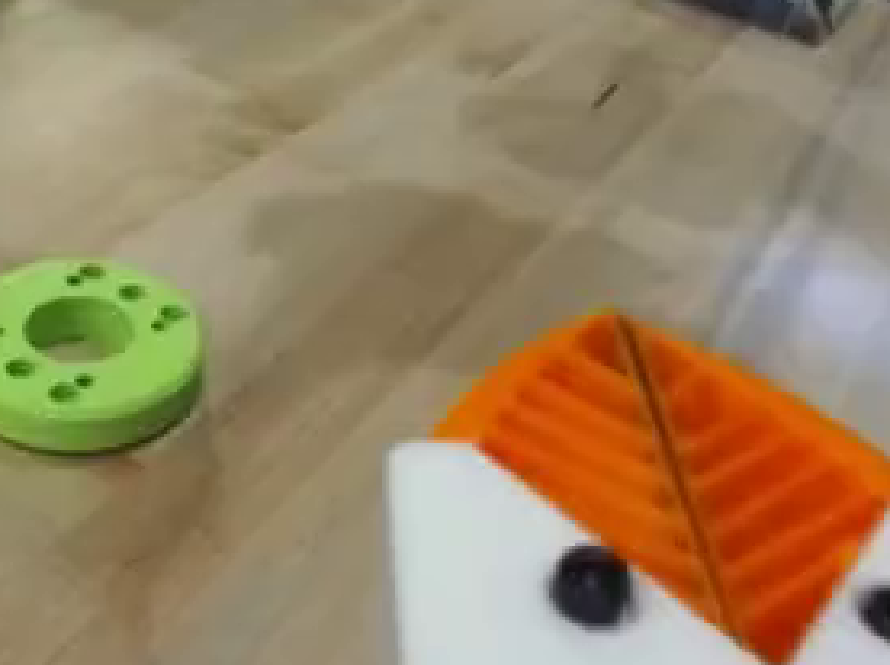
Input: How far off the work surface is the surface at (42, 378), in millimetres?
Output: 20 mm
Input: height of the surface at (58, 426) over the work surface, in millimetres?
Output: 15 mm
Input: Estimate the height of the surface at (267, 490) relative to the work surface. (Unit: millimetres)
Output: 0 mm
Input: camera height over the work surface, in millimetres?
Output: 281 mm
